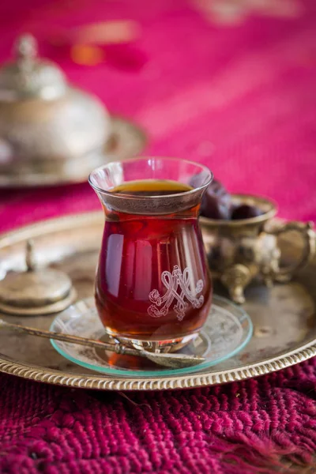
What's the spatial distance between the tulip-shaped tea glass @ <152, 251> and the glass saucer @ <208, 342>? [centimetres] Tell me briefly.
Going straight from the tulip-shaped tea glass @ <152, 251> to the glass saucer @ <208, 342> covers 6.2 cm.
Less than 90 cm between the lens and the tulip-shaped tea glass @ <152, 251>? (yes/no)
Yes
Range to the glass saucer @ <208, 342>? [centimetres] Tell me briefly.
Relative to the camera, the glass saucer @ <208, 342> sits at a depth of 55.7 cm.
What's the depth of the glass base @ <154, 344> in this frame? [centimetres] Tell me briefly.
The camera is separated from the glass base @ <154, 344> by 53.6 cm.
From the camera, how far is the point at <152, 188>? [centimetres] Tell me briefly.
The camera sees the point at <152, 188> at a depth of 56.7 cm.
